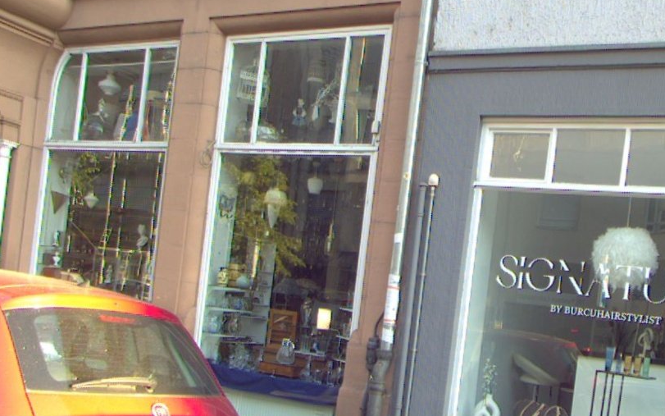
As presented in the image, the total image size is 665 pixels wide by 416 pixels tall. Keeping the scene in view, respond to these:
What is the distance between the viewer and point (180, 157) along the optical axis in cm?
834

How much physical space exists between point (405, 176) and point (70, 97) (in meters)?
5.00

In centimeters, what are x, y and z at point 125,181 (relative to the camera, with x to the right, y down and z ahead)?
(-318, -35, 1317)

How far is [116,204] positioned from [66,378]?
13187 mm

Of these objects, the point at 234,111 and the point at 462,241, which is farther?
the point at 234,111

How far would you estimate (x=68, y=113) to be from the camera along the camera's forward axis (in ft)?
32.8

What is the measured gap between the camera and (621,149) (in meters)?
6.07

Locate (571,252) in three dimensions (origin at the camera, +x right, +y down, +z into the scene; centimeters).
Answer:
(284, 50, 936)

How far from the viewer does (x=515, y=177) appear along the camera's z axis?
650cm

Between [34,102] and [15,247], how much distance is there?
1.57 m

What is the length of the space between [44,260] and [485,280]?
5.42 metres

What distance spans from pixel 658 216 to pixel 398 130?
3936 mm

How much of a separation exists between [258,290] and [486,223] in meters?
2.60

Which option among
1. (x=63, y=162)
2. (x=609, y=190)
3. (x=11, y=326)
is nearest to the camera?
(x=11, y=326)

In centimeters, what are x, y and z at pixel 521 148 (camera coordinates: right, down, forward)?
(158, -47, 675)

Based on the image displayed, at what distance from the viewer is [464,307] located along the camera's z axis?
21.3 feet

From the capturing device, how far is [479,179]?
6.61 meters

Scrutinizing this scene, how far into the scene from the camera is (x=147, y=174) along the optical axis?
1611 cm

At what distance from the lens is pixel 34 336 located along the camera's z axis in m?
3.27

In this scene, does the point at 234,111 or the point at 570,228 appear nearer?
the point at 234,111

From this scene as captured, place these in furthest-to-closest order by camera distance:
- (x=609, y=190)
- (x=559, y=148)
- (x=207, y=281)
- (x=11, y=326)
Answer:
(x=207, y=281)
(x=559, y=148)
(x=609, y=190)
(x=11, y=326)

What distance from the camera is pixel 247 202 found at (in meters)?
9.09

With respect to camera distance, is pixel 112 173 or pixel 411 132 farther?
pixel 112 173
